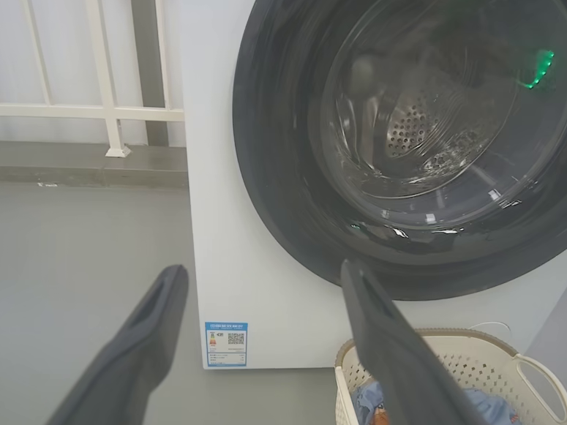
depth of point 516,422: 49.2 cm
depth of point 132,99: 126.8 cm
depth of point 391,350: 7.4 cm
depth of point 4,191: 117.1 cm
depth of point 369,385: 53.9 cm
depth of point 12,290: 76.4 cm
